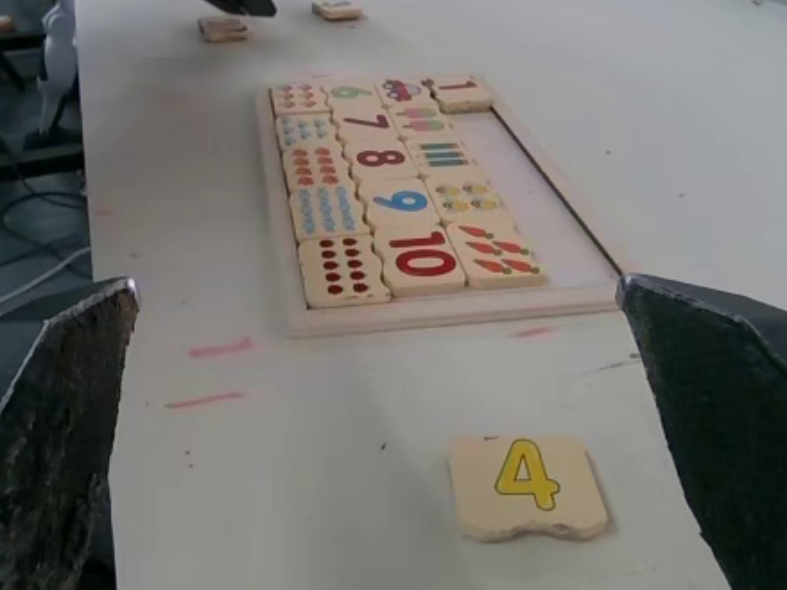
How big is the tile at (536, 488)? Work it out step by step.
Actual size ≈ 3.6 cm
Edge pixels: (452, 488), (597, 488)
Apparent size = 597 - 452 = 145 px
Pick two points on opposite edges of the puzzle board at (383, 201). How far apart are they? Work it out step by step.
Actual size ≈ 12.6 cm
Edge pixels: (270, 211), (567, 186)
Apparent size = √((567 - 270)² + (211 - 186)²) = 298 px
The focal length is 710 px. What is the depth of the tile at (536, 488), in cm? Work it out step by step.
Depth = focal length · actual size / apparent size = 710 · 3.6 / 145 = 17.6 cm
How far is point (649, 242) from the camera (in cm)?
26.8
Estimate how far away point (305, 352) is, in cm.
22.3
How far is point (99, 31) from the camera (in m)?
0.474
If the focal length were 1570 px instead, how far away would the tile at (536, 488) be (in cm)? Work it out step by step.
Depth = focal length · actual size / apparent size = 1570 · 3.6 / 145 = 39.0 cm
